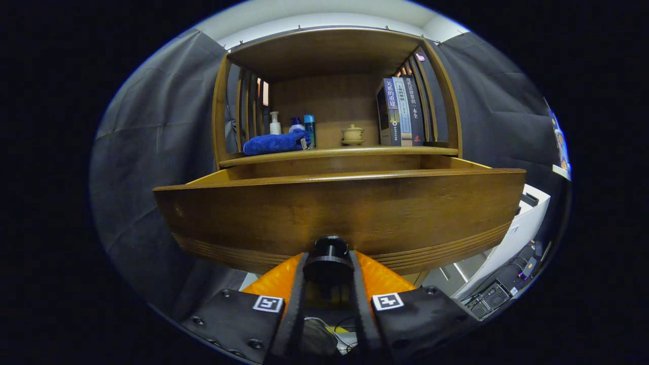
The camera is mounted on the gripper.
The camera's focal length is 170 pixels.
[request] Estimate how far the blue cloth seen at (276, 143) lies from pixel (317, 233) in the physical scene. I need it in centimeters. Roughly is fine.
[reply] 35 cm
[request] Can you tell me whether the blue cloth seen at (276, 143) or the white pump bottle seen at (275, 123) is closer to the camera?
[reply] The blue cloth
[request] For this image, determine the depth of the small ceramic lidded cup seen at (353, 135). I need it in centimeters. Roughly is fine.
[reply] 55 cm
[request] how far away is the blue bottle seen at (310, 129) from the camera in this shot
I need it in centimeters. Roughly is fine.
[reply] 58 cm
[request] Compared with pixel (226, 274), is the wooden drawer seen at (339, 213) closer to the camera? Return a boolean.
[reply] True
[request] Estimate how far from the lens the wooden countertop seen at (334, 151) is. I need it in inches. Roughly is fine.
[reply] 13 in
